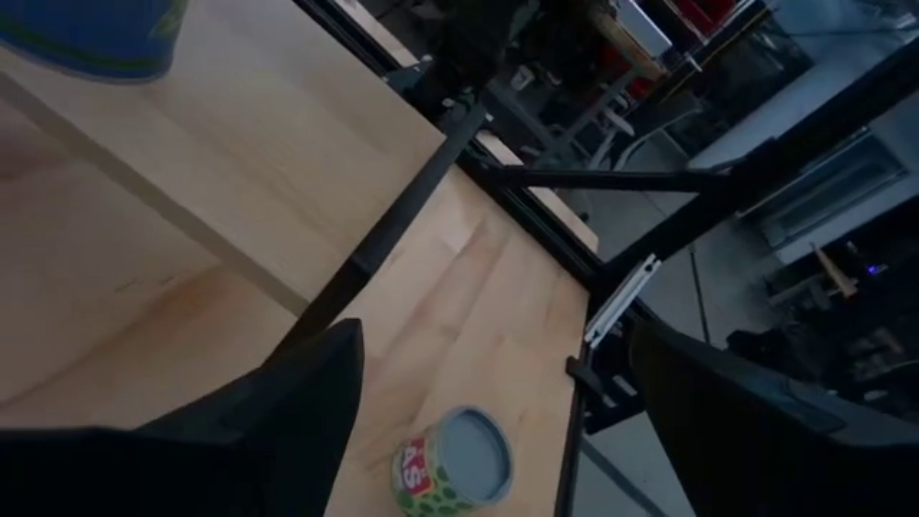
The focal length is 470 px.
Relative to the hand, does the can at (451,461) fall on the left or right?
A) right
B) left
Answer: B)
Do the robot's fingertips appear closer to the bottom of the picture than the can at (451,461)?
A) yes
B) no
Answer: B)
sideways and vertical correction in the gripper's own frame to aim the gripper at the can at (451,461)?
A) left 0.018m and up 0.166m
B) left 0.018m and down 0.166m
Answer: B)
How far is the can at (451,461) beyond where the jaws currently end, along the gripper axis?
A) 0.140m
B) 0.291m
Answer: A)
